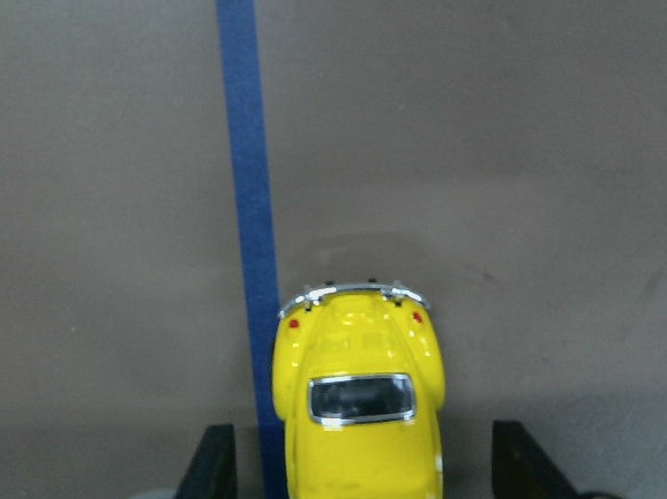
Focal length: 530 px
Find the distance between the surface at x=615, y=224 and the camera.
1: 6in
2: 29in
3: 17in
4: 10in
1
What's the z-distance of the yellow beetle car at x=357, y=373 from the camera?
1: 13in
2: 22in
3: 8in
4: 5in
4
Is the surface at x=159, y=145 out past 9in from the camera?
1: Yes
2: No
2
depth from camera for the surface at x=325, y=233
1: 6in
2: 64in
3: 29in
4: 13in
1
